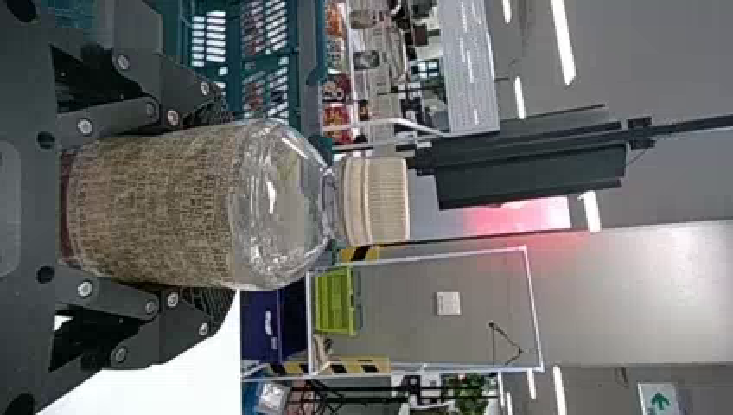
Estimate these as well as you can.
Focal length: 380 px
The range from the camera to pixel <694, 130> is 129cm.
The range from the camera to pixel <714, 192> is 211cm.
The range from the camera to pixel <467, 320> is 206cm.
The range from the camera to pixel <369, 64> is 143cm.
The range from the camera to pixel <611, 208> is 317cm.
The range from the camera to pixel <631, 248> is 194cm.
